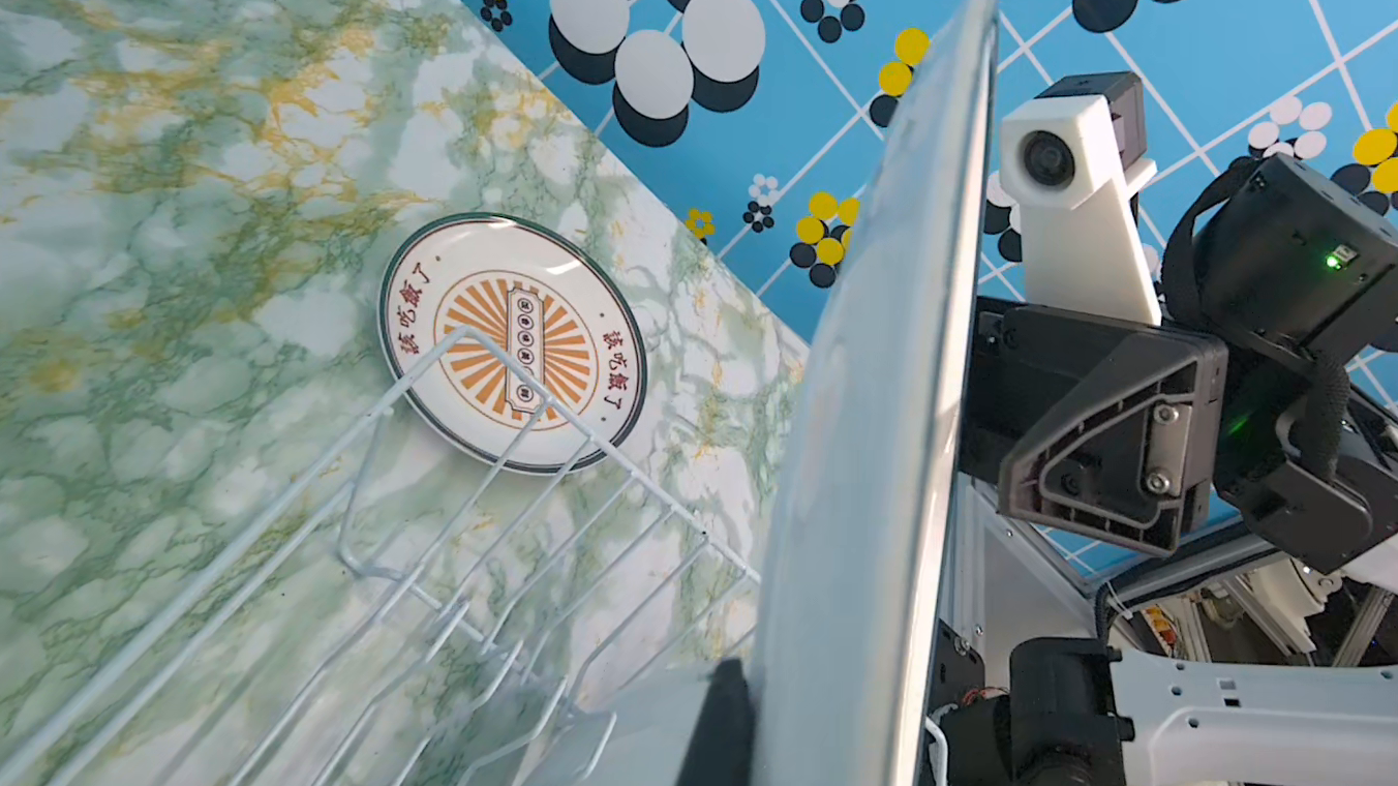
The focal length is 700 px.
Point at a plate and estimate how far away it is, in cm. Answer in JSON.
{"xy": [485, 271], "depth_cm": 46.6}
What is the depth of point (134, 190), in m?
0.352
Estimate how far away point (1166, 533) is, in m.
0.221
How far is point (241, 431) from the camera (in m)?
0.331
